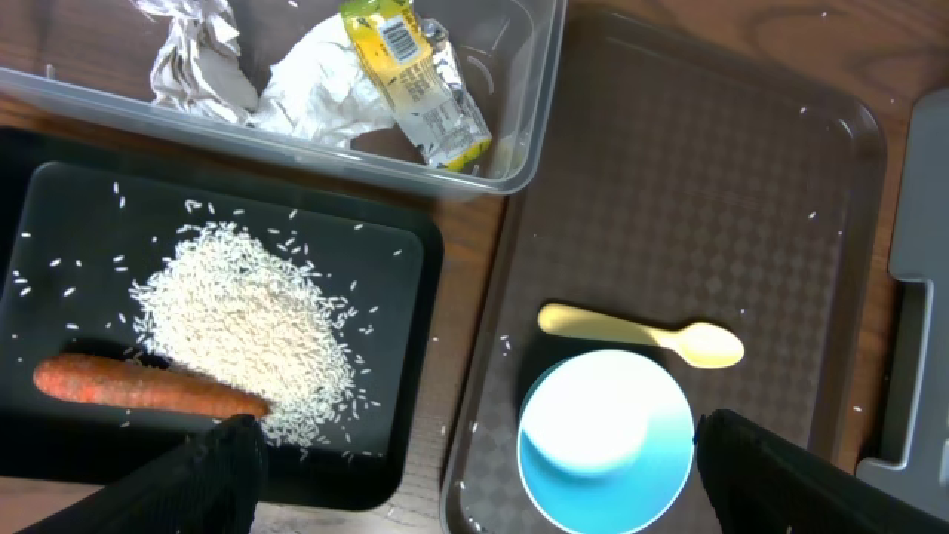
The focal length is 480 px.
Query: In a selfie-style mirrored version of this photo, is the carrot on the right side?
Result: yes
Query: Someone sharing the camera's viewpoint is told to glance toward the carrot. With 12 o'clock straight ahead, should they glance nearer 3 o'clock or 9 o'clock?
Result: 9 o'clock
